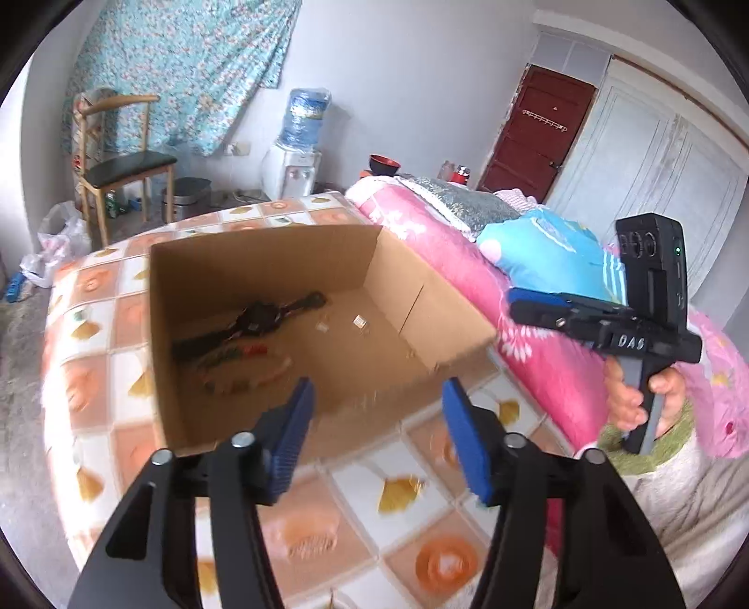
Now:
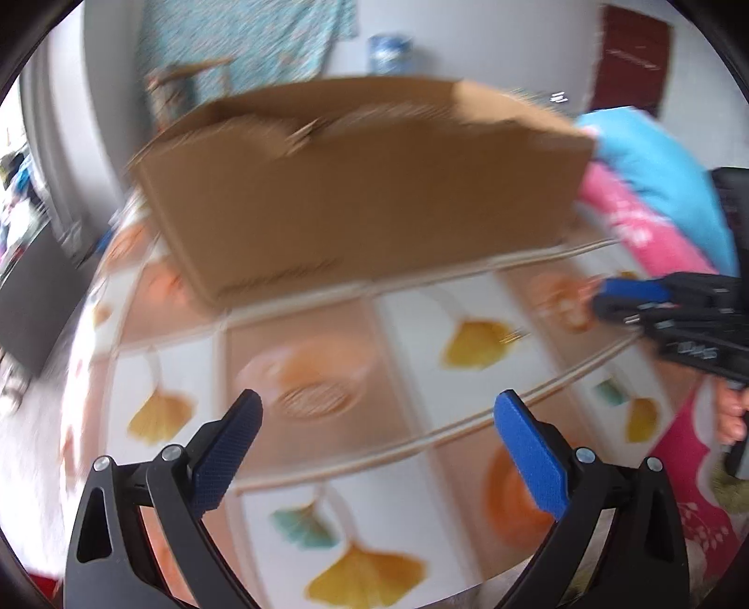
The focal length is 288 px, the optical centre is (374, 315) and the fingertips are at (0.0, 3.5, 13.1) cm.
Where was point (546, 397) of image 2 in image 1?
[444, 517]
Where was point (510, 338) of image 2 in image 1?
[418, 486]
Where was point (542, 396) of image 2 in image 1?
[441, 517]
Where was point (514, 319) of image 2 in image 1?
[418, 472]
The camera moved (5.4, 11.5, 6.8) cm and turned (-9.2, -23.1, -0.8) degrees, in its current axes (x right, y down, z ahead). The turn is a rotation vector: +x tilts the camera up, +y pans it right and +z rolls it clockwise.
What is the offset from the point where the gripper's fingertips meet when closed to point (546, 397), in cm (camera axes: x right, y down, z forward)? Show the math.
Match in image 1: (444, 517)
Lens distortion: too large to triangulate
Estimated depth ≈ 13.8 cm
Right of the camera ≈ 9.7 cm
Down from the camera ≈ 4.6 cm
From the fingertips = (right, down, depth) - fingertips = (9.7, 4.6, 13.8) - (0.0, 3.5, 13.1) = (9.7, 1.1, 0.7) cm
Would the fingertips close on that exact spot? no
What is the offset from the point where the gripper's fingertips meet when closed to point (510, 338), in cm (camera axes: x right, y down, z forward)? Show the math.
Match in image 1: (418, 486)
Lens distortion: too large to triangulate
Estimated depth ≈ 16.3 cm
Right of the camera ≈ 8.4 cm
Down from the camera ≈ 1.4 cm
From the fingertips = (right, down, depth) - fingertips = (8.4, 1.4, 16.3) - (0.0, 3.5, 13.1) = (8.4, -2.1, 3.2) cm
Would the fingertips close on that exact spot? no
